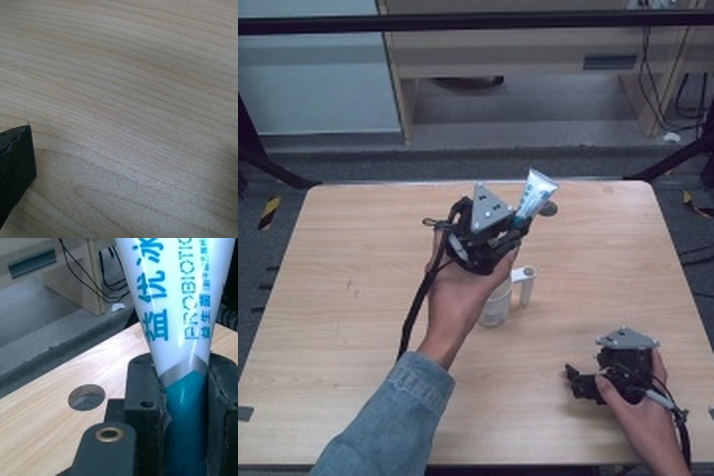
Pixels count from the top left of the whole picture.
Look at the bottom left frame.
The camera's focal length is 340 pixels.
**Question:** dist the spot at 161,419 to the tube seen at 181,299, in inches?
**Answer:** approximately 1.3 in

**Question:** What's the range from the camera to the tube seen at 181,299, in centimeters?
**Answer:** approximately 8.8 cm

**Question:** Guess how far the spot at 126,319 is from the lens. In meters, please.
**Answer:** approximately 1.758 m

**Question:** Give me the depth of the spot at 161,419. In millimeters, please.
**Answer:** approximately 80 mm

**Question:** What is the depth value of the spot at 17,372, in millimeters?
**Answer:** approximately 1489 mm

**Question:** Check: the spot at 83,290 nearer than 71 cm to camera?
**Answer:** no

